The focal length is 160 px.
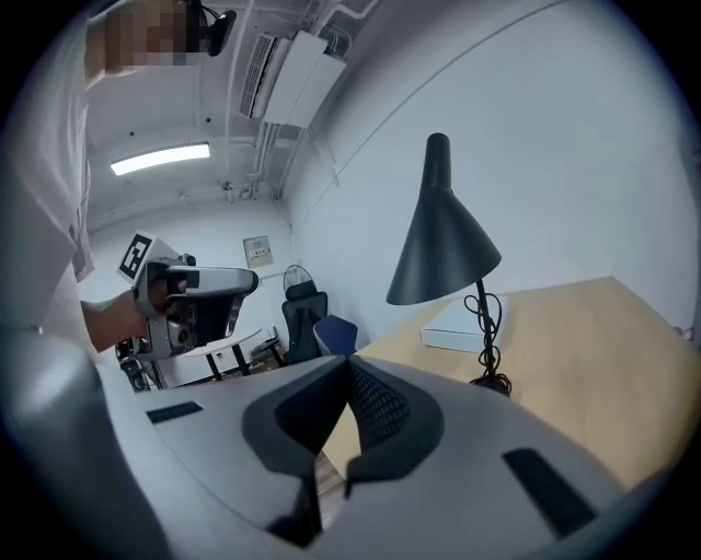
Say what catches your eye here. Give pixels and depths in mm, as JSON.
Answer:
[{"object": "thin stem", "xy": [487, 336], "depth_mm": 234}]

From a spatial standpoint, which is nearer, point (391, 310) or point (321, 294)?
point (391, 310)

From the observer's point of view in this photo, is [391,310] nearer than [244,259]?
Yes

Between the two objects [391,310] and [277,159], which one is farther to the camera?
[277,159]

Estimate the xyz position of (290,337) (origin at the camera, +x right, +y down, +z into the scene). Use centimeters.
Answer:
(-56.5, 56.2, 140.0)

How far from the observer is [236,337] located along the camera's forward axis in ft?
5.041

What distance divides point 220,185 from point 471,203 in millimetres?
3241

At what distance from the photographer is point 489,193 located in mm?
653

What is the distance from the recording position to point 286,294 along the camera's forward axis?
5.398 ft

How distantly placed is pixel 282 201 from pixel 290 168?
2.637 ft

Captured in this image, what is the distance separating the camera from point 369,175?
1258 mm

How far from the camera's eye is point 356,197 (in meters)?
1.444

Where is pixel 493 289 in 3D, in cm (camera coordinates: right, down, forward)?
(76.1, 7.5, 74.2)

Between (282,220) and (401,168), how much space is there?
8.548 ft

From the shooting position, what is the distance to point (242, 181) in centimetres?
219.7

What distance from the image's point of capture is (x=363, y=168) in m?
1.294

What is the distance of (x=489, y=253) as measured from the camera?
0.464 feet

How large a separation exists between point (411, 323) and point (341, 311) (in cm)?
146.3
